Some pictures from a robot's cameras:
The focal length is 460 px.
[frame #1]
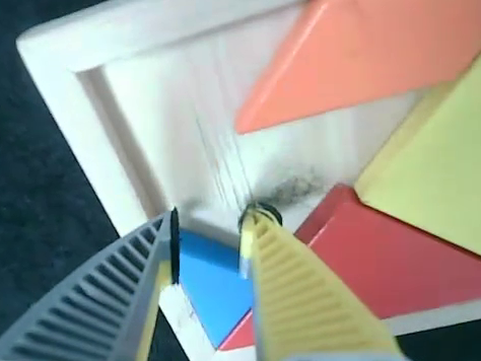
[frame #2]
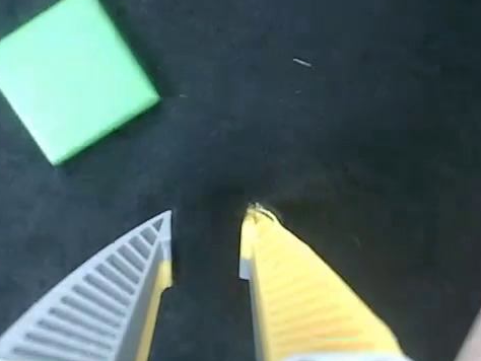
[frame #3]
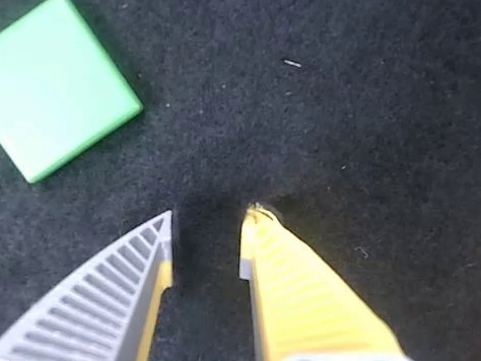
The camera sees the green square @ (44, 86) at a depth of 10.9 centimeters.
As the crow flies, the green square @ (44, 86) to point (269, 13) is 6.2 centimeters.
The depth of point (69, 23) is 10.8 centimeters.
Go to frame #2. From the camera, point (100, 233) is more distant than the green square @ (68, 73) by 2.1 centimeters.
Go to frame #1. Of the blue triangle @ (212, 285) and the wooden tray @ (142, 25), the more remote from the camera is the blue triangle.
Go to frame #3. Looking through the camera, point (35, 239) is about 12.6 centimeters away.
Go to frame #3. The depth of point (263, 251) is 10.9 centimeters.
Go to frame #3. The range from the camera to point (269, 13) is 12.4 centimeters.
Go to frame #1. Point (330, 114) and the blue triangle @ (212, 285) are 5.8 centimeters apart.
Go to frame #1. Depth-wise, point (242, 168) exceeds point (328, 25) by 2.6 centimeters.
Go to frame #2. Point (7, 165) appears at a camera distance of 13.0 centimeters.
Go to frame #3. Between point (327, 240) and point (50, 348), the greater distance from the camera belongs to point (327, 240).
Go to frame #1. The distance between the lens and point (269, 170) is 11.7 centimeters.
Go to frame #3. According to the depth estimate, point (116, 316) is 8.8 centimeters from the camera.
